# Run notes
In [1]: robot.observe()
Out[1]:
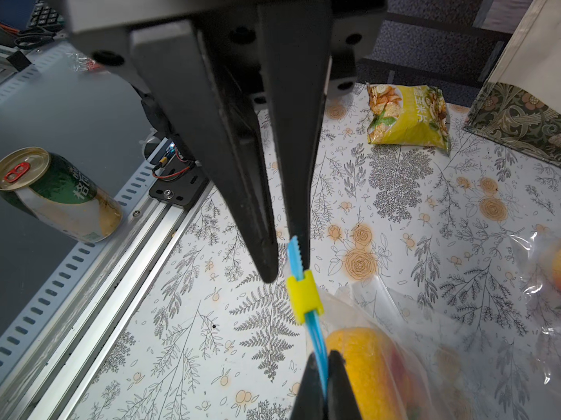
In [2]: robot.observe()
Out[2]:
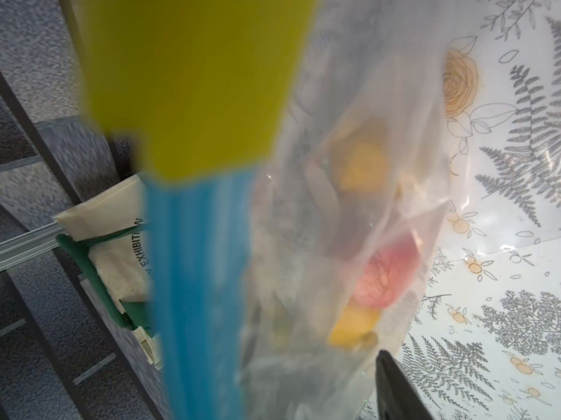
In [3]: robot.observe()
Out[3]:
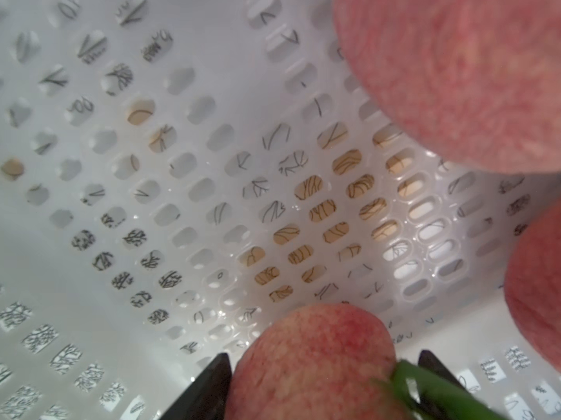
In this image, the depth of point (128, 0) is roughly 84 mm.
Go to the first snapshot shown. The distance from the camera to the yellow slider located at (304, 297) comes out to 89 mm.
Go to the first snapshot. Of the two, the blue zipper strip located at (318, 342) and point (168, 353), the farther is point (168, 353).
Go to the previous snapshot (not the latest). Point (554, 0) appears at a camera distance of 110 mm.
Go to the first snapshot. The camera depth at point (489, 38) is 408 mm.
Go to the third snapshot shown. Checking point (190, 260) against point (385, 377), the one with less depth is point (385, 377).
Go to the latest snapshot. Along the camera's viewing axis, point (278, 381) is 73 mm out.
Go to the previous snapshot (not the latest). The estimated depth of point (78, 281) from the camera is 651 mm.
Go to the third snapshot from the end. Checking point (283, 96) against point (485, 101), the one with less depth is point (283, 96).
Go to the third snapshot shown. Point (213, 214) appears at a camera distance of 101 mm.
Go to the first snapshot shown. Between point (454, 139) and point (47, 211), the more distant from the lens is point (454, 139).
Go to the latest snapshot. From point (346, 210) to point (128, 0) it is 88 mm.
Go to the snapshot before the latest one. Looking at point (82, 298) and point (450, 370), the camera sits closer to point (450, 370).
